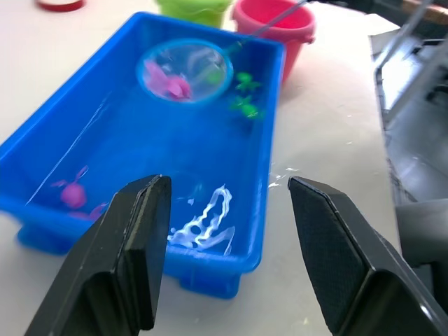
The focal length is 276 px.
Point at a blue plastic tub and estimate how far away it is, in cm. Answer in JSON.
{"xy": [270, 105], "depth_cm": 25.3}
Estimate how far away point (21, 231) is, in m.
0.213
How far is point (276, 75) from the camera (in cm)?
30.1
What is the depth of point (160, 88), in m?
0.183
